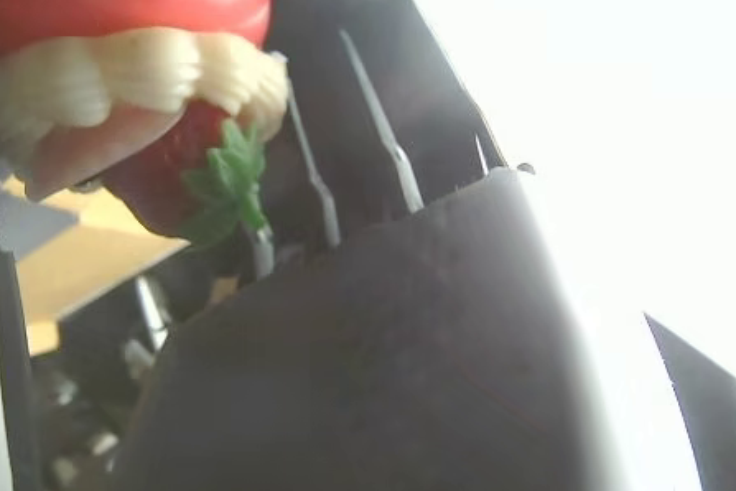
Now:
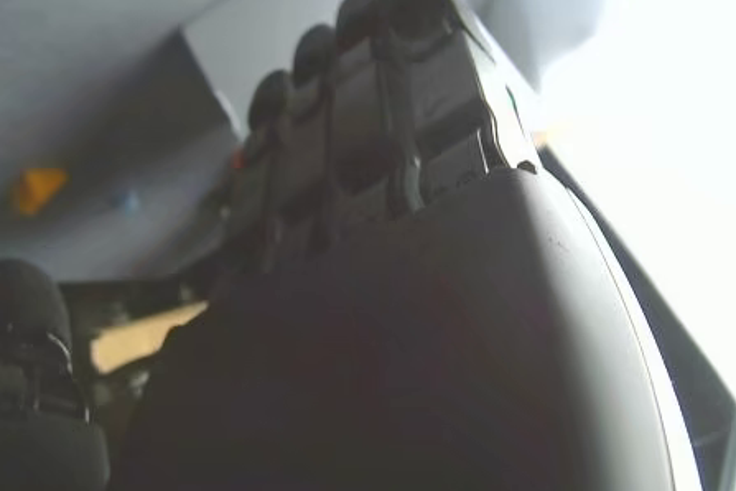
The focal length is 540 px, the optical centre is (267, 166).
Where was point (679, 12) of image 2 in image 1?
out of view
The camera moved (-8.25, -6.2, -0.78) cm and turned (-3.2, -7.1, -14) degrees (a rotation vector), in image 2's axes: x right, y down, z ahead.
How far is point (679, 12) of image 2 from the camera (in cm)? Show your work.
Match in image 1: out of view, so can't triangulate
Depth by eye ≈ 33.5 cm
